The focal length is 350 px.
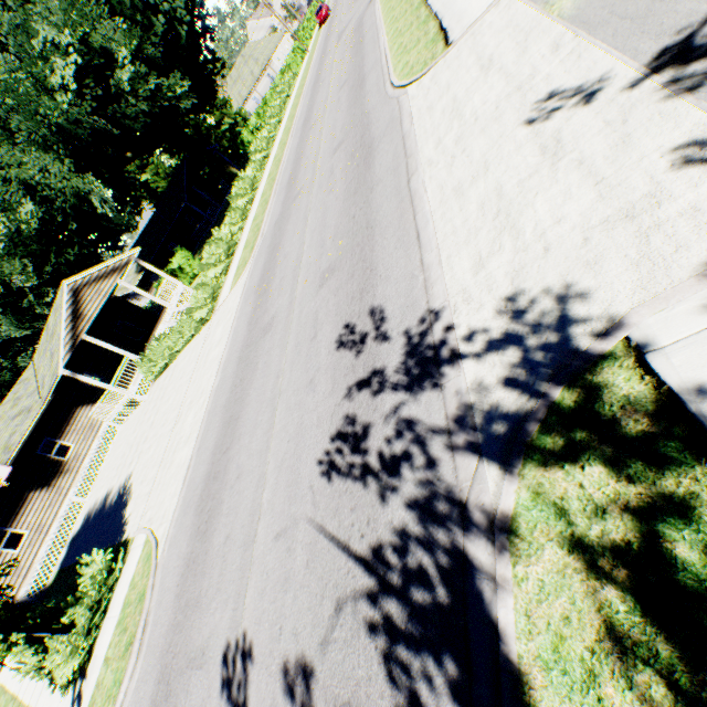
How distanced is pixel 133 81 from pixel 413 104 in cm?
2126

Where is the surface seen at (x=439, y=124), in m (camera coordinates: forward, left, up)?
(8.22, -1.99, 5.33)

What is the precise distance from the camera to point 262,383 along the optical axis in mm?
9352

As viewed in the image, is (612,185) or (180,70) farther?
(180,70)

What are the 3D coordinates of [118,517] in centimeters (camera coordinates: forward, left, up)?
(1441, 957, -669)

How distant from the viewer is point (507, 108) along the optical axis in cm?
640

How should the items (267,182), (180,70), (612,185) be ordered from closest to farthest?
(612,185)
(267,182)
(180,70)

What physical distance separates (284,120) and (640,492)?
1502 inches

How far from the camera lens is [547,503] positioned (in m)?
3.13

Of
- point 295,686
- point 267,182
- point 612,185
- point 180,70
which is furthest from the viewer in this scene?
point 180,70

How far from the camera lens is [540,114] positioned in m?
5.65

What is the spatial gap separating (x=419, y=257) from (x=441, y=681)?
5.74 m

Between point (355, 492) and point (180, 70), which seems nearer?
point (355, 492)

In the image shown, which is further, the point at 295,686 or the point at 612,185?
the point at 295,686

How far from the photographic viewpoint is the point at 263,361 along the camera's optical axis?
32.8ft

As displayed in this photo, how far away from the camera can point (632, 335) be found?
3.22 meters

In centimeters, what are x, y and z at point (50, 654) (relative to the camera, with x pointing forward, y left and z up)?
(944, 810, -804)

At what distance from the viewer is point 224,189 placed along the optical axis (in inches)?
2067

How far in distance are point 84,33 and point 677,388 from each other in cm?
2947

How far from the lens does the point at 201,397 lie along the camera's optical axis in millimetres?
12898

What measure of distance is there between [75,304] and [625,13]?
87.0ft

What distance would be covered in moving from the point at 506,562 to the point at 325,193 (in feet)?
40.8

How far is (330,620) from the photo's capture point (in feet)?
14.5
